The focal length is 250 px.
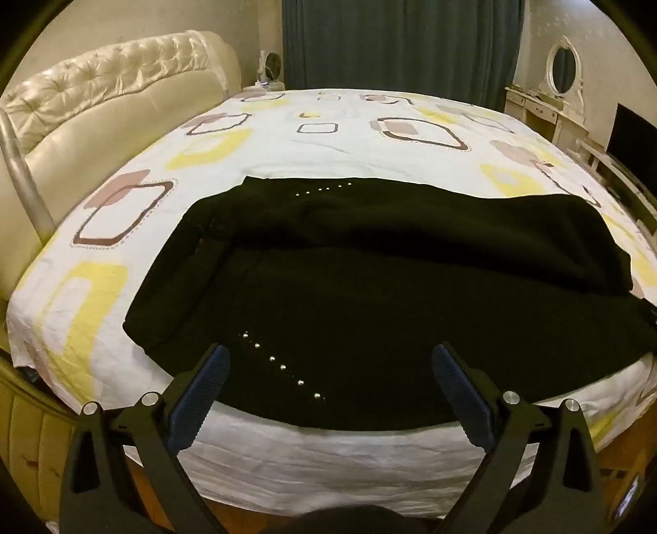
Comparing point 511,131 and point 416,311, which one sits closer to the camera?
point 416,311

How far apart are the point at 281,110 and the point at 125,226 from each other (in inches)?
29.23

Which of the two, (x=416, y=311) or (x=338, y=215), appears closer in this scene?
(x=416, y=311)

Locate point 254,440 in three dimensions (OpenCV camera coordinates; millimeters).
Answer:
(-55, 121, 147)

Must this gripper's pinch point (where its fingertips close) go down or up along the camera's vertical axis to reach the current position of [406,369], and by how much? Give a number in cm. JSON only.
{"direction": "down", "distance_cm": 3.9}

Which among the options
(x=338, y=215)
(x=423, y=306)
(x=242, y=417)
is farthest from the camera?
(x=338, y=215)

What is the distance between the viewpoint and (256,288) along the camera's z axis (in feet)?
0.769

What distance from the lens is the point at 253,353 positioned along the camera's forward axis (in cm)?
18.9

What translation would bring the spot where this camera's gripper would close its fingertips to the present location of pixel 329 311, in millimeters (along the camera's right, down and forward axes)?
(-1, -2, 85)

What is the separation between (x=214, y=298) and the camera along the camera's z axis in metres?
0.227

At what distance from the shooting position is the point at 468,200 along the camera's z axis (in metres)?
0.322

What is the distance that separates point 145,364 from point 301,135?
58.3 centimetres

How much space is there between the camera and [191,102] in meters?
0.871

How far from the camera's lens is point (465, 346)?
0.610ft

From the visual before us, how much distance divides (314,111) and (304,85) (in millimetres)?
2189

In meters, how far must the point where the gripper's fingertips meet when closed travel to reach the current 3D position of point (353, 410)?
0.069

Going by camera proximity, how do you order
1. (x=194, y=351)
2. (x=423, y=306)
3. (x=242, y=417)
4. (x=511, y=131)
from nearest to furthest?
(x=242, y=417) < (x=194, y=351) < (x=423, y=306) < (x=511, y=131)

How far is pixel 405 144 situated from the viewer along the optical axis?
1.669 ft

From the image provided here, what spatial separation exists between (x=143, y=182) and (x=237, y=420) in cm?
59.0

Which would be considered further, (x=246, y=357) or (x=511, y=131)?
(x=511, y=131)

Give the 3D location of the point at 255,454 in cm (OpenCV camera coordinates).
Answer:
(-5.4, 13.0, 14.1)

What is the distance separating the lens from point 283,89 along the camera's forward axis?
1658 millimetres

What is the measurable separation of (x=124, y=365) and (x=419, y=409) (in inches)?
10.68

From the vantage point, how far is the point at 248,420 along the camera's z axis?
156 mm

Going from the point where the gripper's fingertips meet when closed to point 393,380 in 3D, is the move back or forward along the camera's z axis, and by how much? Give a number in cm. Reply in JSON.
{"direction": "forward", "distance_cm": 4.2}

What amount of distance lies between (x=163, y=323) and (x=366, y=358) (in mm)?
178

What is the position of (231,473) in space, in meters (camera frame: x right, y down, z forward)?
(-0.073, 0.147, 0.130)
